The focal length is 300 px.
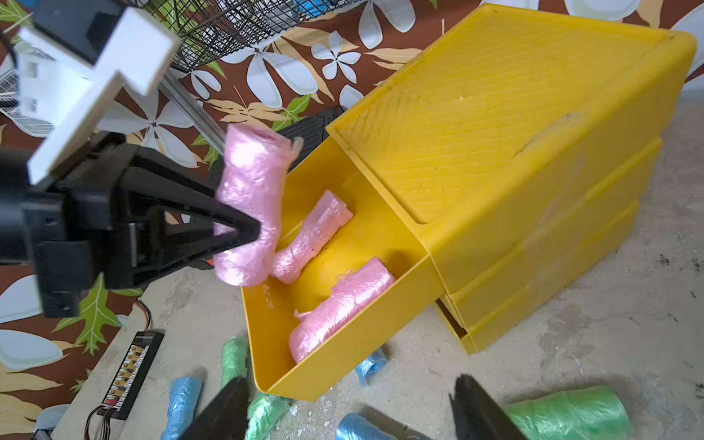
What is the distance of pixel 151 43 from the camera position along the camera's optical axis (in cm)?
13.9

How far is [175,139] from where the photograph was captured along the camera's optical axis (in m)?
0.82

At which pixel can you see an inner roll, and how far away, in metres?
(311, 237), 0.305 metres

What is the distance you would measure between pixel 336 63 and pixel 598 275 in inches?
20.39

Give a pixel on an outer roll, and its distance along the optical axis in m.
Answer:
(340, 306), 0.238 m

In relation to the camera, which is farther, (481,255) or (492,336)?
(492,336)

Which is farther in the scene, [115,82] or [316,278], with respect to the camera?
[316,278]

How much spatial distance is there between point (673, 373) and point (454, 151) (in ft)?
0.91

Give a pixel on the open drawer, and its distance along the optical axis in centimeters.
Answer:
(340, 362), 22.2 centimeters

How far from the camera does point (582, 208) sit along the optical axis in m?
0.24

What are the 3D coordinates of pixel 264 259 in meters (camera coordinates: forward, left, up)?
(0.219, 0.064, -0.027)

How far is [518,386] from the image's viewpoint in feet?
1.03

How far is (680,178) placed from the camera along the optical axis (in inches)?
13.94

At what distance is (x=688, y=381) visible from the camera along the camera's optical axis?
0.26 metres

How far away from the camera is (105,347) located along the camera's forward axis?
697 mm

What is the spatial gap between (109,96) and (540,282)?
351 millimetres

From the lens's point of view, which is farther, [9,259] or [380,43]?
[380,43]

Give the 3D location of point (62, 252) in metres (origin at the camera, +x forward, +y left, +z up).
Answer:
(0.136, 0.132, -0.014)

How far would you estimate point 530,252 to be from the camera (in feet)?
0.81

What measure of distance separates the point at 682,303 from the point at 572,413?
156 millimetres
